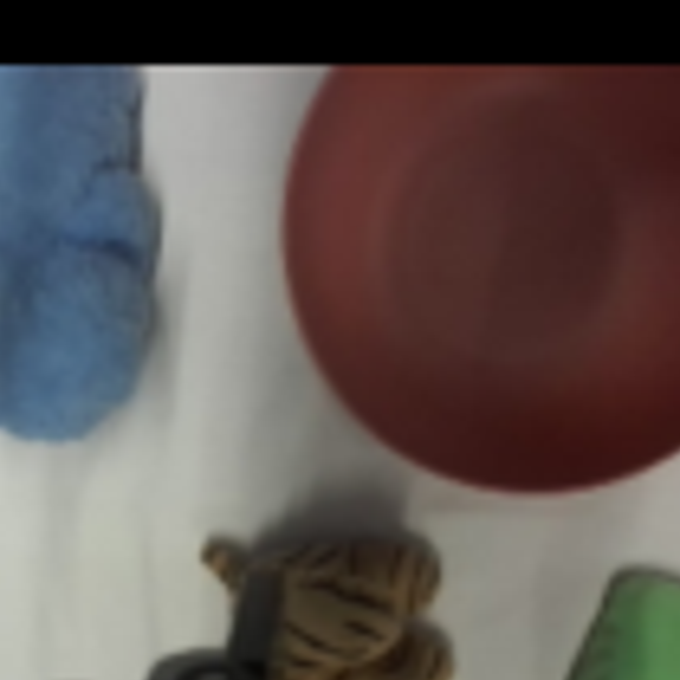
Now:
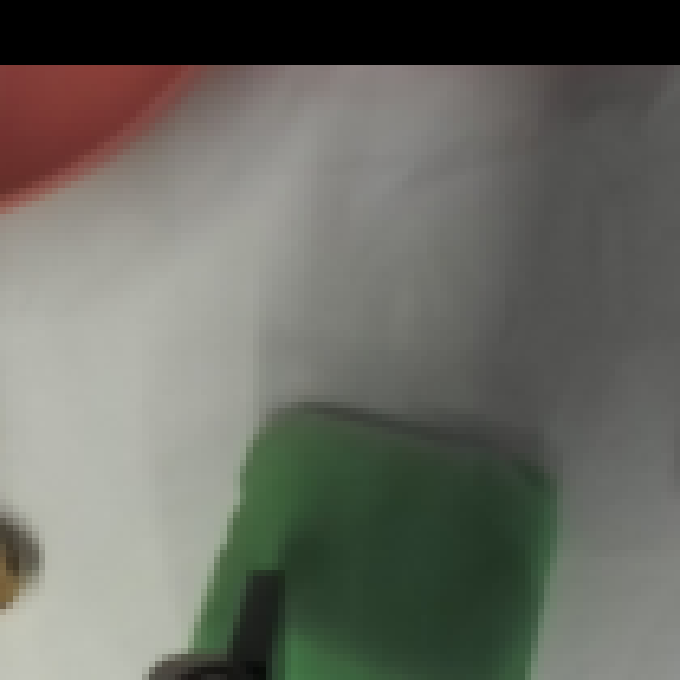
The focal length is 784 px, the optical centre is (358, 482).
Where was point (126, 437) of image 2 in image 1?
[526, 583]
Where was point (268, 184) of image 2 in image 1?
hidden
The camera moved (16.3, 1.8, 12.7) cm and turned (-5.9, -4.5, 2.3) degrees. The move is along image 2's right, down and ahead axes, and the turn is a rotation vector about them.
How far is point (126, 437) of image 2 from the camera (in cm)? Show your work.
Match in image 1: (526, 583)
Lens distortion: small
Without the rotation = (526, 583) rotated by (5.9, 4.5, -2.3) degrees = (593, 495)
Shift in x = 593 - 126 = 467 px
Pixels from centre = 593 - 358 = 235 px
Depth = (focal length * move right - pixels from centre * move ahead) / shift = (784 * 16.3 - 235 * 12.7) / 467 = (12779.2 - 2984.5) / 467 = 9794.7 / 467 = 21.0 cm
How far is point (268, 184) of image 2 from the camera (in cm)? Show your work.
Match in image 1: hidden, so can't triangulate
Depth: about 18.7 cm
